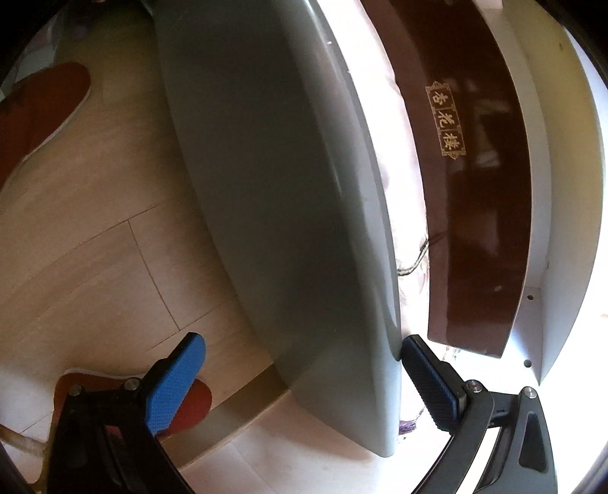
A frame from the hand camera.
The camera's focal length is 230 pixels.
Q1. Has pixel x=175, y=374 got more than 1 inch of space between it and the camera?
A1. yes

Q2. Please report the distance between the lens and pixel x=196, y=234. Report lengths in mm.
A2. 314

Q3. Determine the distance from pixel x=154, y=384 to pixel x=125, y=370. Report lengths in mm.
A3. 303

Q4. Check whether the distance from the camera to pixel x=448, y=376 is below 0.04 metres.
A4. no

